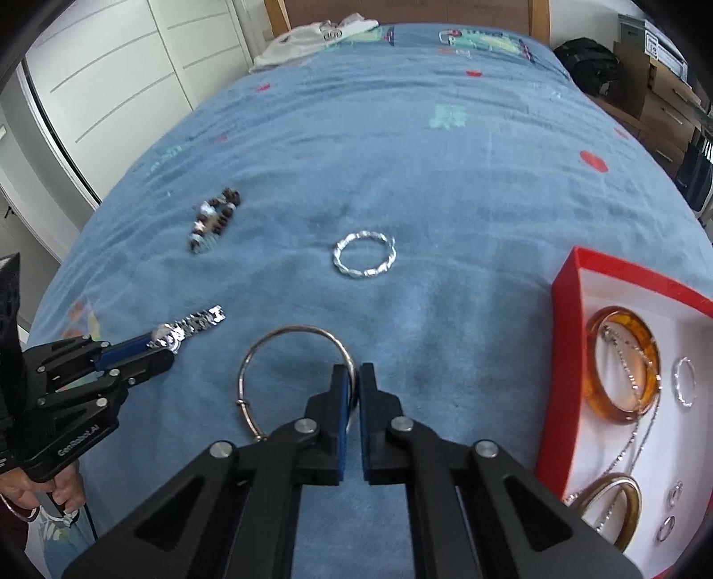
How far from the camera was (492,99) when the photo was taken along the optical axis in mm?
310

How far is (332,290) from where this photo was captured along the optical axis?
6.43 inches

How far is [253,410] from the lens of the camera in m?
0.14

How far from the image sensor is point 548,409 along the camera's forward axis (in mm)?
105

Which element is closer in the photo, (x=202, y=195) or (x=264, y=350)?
(x=264, y=350)

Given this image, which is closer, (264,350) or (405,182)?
(264,350)

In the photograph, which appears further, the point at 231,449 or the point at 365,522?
the point at 365,522

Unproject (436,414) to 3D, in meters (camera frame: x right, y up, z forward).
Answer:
(0.040, -0.055, 0.117)

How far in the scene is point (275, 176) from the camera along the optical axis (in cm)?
24.3

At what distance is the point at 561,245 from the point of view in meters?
0.15

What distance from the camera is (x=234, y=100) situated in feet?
1.76

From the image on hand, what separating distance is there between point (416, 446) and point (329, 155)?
26.2 centimetres

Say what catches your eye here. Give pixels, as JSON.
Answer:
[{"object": "amber bangle", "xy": [624, 363]}, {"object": "twisted ring", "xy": [363, 260]}]

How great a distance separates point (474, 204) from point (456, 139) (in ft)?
0.38

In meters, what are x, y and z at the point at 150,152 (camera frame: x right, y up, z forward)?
(-0.560, 0.406, 0.517)

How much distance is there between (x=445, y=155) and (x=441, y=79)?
1.120 ft

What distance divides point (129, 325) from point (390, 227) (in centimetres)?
24.4

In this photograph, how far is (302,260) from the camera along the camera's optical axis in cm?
18.1
